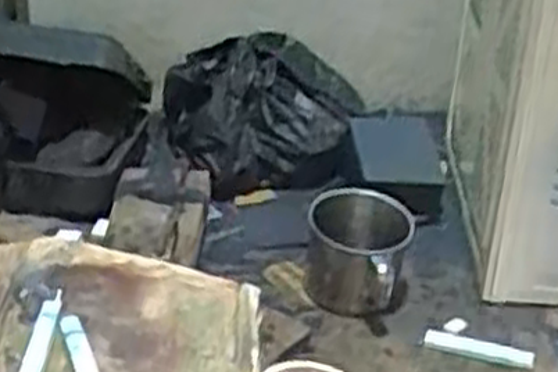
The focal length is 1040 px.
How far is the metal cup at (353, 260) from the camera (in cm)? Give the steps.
Edges: (356, 187), (356, 317)
Real size ≈ 10.4 cm
Size in pixels = 317 - 187 = 130 px
Depth = focal length * real size / size in pixels = 1040 * 10.4 / 130 = 83.2 cm
